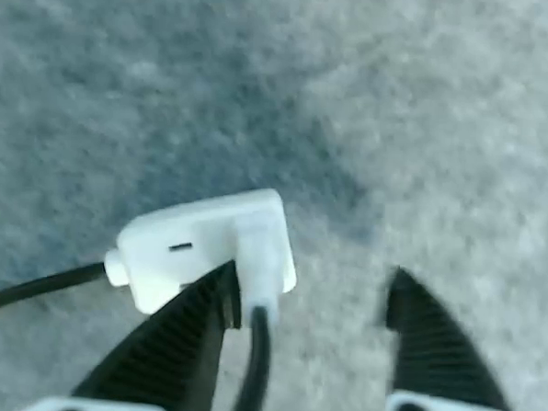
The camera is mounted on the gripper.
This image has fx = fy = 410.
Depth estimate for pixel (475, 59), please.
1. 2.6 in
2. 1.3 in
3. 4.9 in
3.
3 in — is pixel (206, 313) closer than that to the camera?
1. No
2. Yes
1.
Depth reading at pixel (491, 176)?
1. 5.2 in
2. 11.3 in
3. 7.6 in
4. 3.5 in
1.
